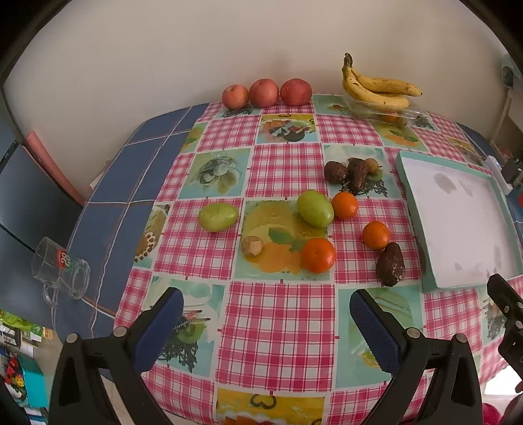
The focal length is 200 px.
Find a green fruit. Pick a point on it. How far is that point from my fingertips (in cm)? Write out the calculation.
Where the fingertips would meet: at (264, 282), depth ≈ 13.1 cm
Green fruit: at (314, 207), depth ≈ 23.5 cm
Forward = object depth - fingertip depth = 23.5 - 13.1 = 10.4 cm
Right of the fingertips ≈ 6.0 cm
Down from the fingertips ≈ -6.2 cm
Distance = √(forward² + right² + down²) = √(10.4² + 6.0² + (-6.2)²) = 13.5 cm
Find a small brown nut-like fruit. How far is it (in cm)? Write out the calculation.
Pixel: (251, 244)
Opposite edges: (241, 246), (262, 246)
Span in pixels = 262 - 241 = 21 px
Real span ≈ 2.6 cm
Distance = focal length · real span / span in pixels = 200 · 2.6 / 21 = 24.8 cm
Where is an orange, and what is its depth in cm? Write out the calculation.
Pixel: (318, 253)
Opposite edges: (318, 237), (318, 273)
Span in pixels = 273 - 237 = 36 px
Real span ≈ 3.9 cm
Distance = focal length · real span / span in pixels = 200 · 3.9 / 36 = 21.7 cm
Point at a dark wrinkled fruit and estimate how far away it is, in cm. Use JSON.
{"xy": [389, 266], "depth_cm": 19.1}
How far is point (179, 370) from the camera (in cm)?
17.9
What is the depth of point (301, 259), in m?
0.219
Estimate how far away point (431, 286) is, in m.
0.172
